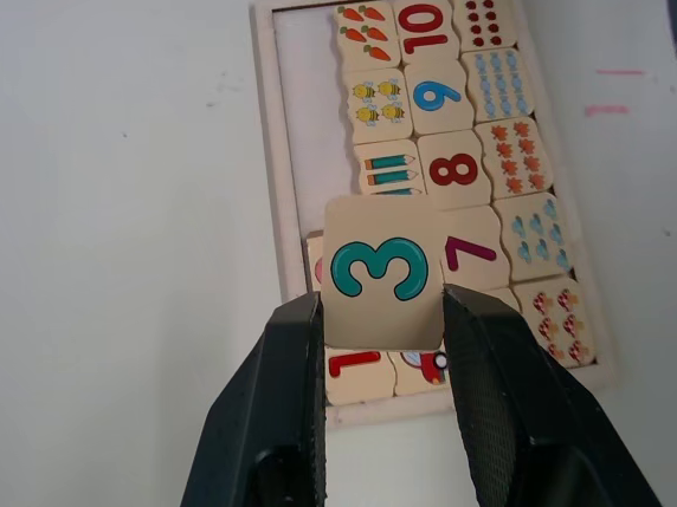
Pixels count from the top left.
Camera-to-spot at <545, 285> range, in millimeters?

198

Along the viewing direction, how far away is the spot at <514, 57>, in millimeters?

220

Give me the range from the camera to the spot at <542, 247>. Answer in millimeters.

201

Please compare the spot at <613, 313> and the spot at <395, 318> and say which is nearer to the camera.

spot at <395, 318>

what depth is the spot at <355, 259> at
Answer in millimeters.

102

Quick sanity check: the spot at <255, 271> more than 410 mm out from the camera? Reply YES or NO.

NO.

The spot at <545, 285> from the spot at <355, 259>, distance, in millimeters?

128

